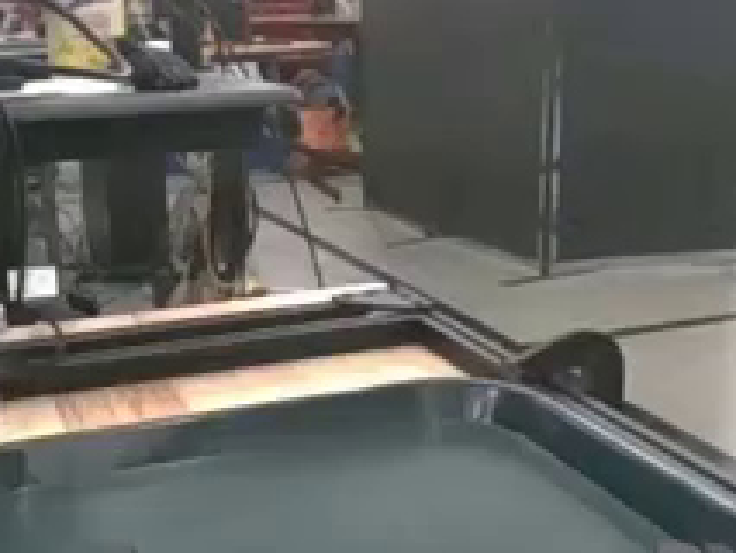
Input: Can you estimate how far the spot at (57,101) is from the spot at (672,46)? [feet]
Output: About 10.1 ft.
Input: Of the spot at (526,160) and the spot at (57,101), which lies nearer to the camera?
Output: The spot at (57,101).
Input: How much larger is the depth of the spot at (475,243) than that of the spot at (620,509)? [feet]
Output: About 13.0 ft.
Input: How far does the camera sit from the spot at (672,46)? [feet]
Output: About 13.3 ft.
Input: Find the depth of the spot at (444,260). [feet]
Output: About 14.2 ft.
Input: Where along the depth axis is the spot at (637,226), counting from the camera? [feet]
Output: About 13.8 ft.
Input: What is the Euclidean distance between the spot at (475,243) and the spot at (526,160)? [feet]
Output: About 1.6 ft.
